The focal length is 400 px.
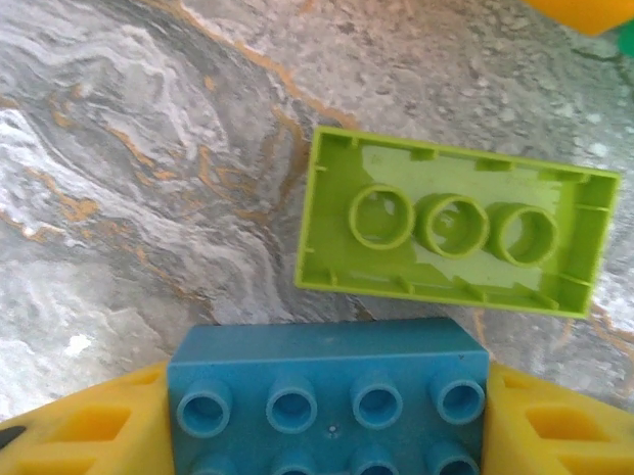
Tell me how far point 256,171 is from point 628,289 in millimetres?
98

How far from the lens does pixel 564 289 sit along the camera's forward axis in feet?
0.297

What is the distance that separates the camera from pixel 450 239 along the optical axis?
0.090 meters

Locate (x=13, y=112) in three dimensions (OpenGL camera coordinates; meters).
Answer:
(-0.064, 0.026, -0.084)

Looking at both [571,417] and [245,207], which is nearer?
[571,417]

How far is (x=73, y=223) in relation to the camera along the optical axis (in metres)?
0.089

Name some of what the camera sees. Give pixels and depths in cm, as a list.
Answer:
- blue brick (327, 366): 7.7 cm
- lime brick (455, 233): 9.0 cm
- table (143, 146): 8.7 cm

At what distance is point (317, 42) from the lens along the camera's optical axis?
8.6 centimetres

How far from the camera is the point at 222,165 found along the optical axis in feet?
0.292

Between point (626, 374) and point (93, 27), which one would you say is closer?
point (93, 27)

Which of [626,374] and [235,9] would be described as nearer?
[235,9]

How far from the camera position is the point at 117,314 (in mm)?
93

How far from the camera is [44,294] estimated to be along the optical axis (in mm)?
91

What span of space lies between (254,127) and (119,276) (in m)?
0.046

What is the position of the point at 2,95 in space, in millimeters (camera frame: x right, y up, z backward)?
(-65, 30, -84)

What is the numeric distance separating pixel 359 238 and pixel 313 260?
0.041ft

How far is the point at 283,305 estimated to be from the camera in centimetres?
9.5

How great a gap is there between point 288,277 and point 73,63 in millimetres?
64
